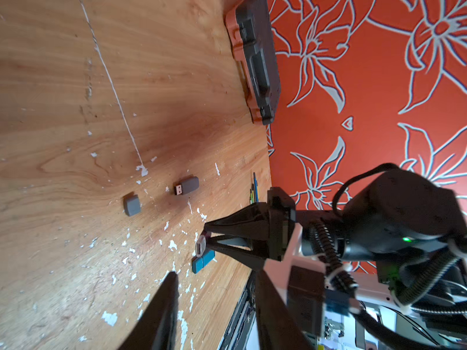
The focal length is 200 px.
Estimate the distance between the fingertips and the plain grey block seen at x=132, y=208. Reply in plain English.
13.9 centimetres from the fingertips.
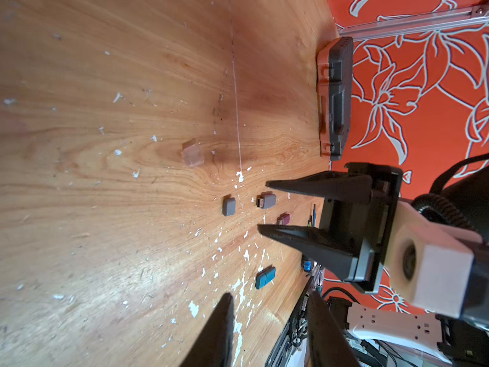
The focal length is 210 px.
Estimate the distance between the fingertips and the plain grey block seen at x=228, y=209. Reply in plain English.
14.7 centimetres from the fingertips.
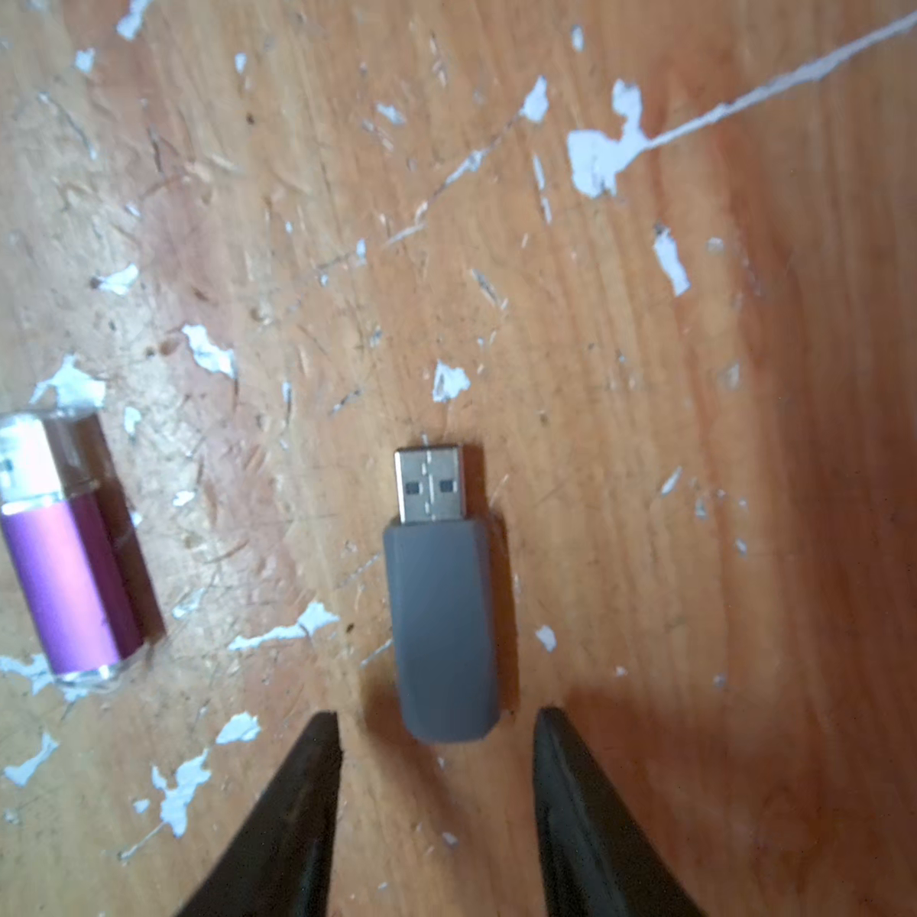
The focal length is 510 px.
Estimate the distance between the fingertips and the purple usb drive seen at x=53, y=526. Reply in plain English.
8.3 centimetres from the fingertips.
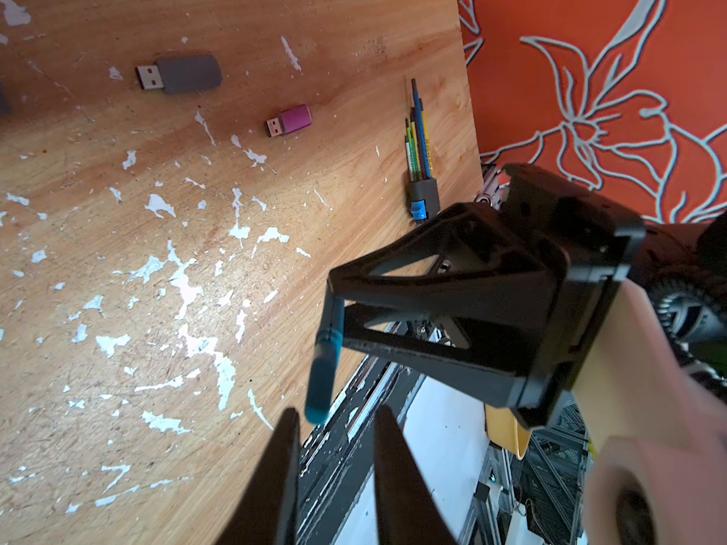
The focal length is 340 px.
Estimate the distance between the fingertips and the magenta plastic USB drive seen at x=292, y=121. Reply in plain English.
22.7 centimetres from the fingertips.
